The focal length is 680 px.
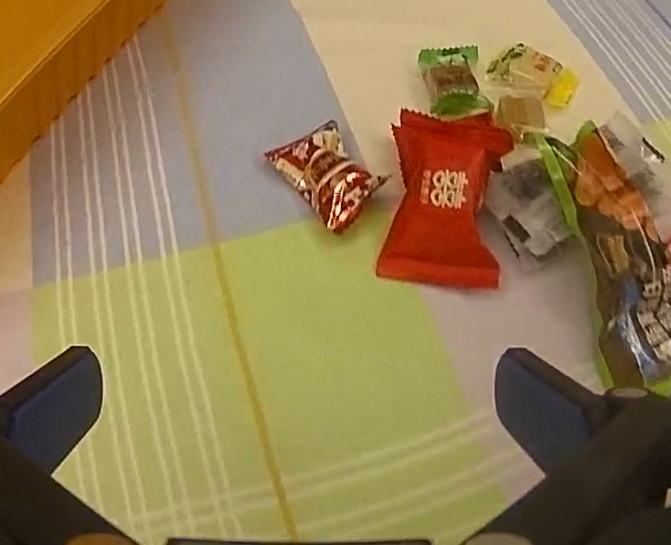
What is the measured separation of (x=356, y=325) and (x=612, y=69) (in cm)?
20.7

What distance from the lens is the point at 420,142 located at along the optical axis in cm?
26.5

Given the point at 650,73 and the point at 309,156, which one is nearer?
the point at 309,156

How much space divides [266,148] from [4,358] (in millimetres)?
143

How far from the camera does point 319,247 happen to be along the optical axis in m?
0.27

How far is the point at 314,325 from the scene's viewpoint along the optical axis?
9.95 inches

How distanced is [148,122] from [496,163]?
0.16 metres

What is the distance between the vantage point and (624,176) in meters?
0.25

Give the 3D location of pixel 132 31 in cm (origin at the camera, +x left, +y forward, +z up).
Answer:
(10.2, 31.8, 12.0)

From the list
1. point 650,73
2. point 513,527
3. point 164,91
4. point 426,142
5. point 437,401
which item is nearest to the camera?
point 513,527

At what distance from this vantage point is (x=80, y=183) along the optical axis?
0.918 feet

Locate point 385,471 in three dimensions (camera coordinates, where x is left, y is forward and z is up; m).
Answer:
(-0.017, 0.225, -0.068)

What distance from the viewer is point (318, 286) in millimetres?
262

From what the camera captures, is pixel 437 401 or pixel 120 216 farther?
pixel 120 216

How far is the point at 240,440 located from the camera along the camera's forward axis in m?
0.23

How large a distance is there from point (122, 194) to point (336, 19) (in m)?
0.15

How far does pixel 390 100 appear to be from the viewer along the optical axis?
314mm

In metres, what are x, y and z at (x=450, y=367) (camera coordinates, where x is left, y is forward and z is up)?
(-0.042, 0.246, -0.035)

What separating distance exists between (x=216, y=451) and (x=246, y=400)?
0.070 ft

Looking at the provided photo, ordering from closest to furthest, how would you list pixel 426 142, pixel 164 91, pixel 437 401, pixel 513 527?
1. pixel 513 527
2. pixel 437 401
3. pixel 426 142
4. pixel 164 91

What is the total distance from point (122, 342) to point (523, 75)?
220 mm

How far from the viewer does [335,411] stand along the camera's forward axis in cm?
23.6

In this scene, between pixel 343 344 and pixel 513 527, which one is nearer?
pixel 513 527
